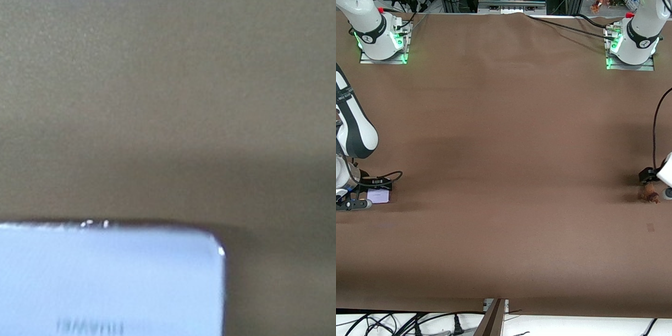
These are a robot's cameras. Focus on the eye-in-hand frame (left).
Query: How far does the phone @ (x=94, y=327) lie from the point of view of this shot?
(A) 12.7 cm
(B) 3.7 cm
(C) 6.8 cm
Result: A
Query: please estimate depth for the spot at pixel (x=211, y=325)
(A) 2.7 cm
(B) 12.8 cm
(C) 5.9 cm
(D) 27.7 cm
Result: B
Query: Given the spot at pixel (x=10, y=318) and the spot at pixel (x=75, y=90), return the one closer to the camera.
(A) the spot at pixel (x=75, y=90)
(B) the spot at pixel (x=10, y=318)
Result: B
